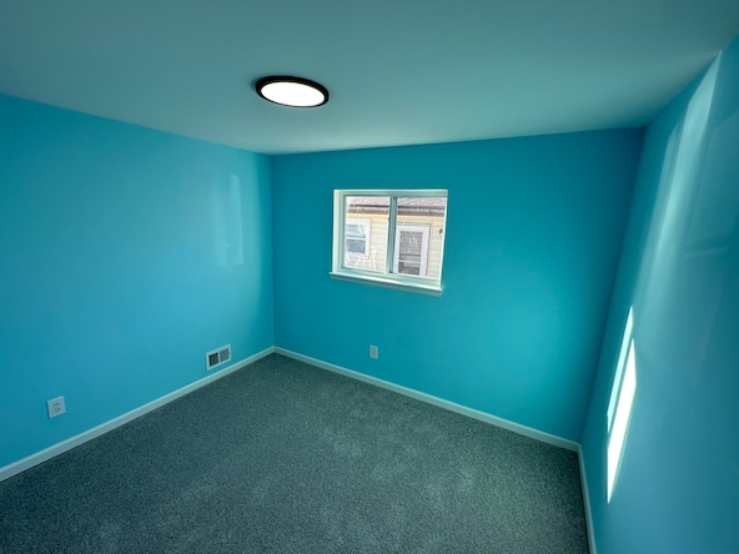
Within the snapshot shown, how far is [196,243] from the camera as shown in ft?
8.35

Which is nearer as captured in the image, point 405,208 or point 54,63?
point 54,63

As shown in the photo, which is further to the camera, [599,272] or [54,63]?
[599,272]

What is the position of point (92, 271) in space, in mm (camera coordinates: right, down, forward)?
(-1789, -35, 1950)

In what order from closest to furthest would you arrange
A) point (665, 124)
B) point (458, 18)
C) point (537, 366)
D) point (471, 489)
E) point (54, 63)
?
point (458, 18) < point (54, 63) < point (665, 124) < point (471, 489) < point (537, 366)

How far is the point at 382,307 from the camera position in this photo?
278cm

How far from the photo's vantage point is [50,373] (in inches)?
72.1

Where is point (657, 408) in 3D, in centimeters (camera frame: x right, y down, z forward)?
(95, 44, 103)

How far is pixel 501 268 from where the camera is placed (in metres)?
2.24

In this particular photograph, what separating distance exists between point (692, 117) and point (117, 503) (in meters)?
3.13

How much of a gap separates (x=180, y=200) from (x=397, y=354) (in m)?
2.20

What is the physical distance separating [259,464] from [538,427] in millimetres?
1986

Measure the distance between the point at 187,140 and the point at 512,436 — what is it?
3.36 m

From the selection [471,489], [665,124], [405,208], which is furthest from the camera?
[405,208]

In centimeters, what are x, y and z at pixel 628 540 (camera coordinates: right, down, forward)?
(91, 93, 109)

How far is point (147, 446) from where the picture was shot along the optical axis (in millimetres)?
2015

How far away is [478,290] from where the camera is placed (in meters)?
2.34

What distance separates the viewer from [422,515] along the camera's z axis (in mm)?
1647

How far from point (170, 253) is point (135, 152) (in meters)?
0.73

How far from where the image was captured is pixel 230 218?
9.15 ft

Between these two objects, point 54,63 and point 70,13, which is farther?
point 54,63

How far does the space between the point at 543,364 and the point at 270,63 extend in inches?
94.1

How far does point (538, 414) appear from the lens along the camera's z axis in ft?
7.47
